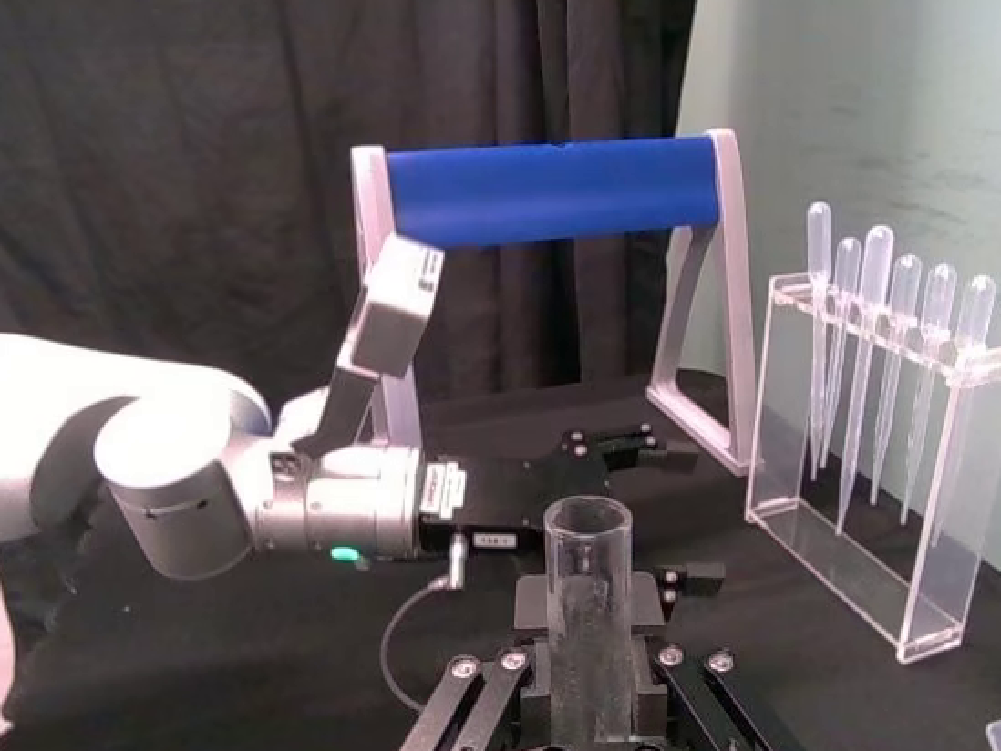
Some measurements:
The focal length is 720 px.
**Question:** 0.05 m of clearance, enough for the blue bar?
**Answer:** no

**Question:** Next: the tube at x=598, y=653 or the blue bar, which is closer to the camera?
**Answer:** the tube

